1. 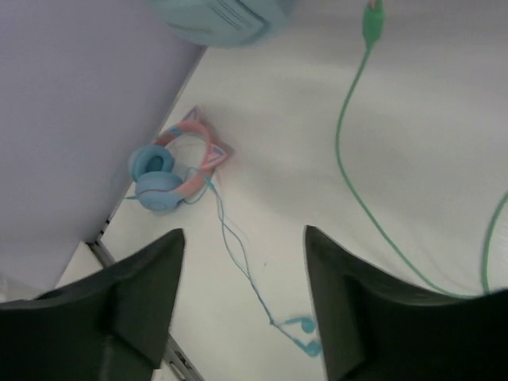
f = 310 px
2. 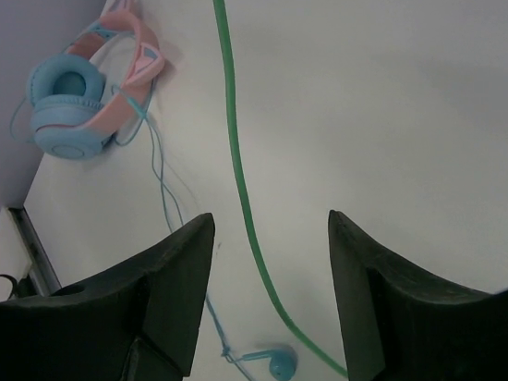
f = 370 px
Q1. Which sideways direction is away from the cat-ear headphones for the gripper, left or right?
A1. right

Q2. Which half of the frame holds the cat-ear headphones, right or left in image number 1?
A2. left

